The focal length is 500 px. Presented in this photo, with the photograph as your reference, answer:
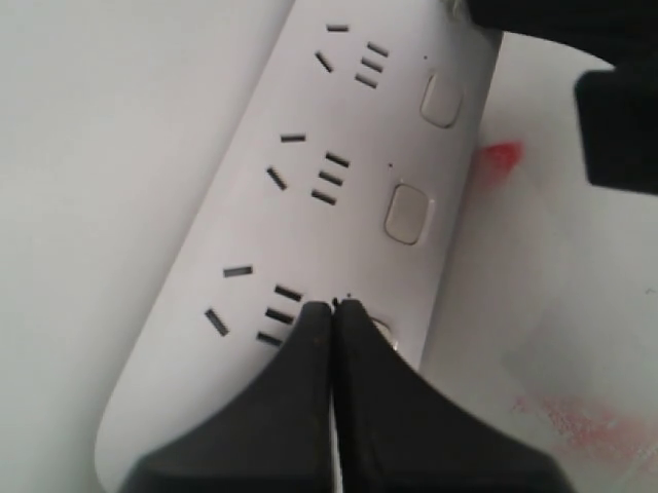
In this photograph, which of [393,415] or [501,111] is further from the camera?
[501,111]

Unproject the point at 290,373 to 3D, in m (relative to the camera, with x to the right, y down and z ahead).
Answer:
(-0.006, 0.024, 0.083)

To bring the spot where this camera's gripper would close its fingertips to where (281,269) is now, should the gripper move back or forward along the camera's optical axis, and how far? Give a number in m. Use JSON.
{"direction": "forward", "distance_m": 0.027}

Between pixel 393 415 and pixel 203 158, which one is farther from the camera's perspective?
pixel 203 158

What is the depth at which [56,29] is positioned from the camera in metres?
0.185

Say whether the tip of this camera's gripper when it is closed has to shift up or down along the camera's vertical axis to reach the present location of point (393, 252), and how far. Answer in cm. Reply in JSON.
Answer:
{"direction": "up", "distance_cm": 2.3}

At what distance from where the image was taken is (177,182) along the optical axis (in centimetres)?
18.1

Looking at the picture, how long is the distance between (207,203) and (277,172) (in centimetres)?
2.3

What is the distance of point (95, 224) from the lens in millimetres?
169

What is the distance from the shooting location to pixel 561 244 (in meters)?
0.212

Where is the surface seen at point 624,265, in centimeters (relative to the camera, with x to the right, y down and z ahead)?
(12.7, 1.8, 21.8)

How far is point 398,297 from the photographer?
0.163 meters

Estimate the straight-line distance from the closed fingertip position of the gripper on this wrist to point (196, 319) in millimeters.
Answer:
38

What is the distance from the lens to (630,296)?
0.214m

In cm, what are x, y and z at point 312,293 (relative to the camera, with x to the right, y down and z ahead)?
(-0.5, 2.0, 14.9)

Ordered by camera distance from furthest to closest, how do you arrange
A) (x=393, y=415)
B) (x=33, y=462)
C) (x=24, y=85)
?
(x=24, y=85)
(x=33, y=462)
(x=393, y=415)

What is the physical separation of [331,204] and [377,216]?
0.019 meters

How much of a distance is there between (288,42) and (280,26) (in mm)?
34

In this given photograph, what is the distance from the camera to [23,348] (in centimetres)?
15.3

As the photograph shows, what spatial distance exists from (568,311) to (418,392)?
5.96 inches

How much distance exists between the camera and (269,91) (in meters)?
0.170

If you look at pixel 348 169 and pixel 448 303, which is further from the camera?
pixel 448 303

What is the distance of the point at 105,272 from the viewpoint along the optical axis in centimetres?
16.5

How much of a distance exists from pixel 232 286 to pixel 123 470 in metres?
0.049

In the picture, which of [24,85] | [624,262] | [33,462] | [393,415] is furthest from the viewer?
[624,262]

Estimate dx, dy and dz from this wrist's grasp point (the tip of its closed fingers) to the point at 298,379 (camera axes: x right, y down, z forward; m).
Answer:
(-0.006, -0.007, -0.039)

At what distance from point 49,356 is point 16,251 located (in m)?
0.035
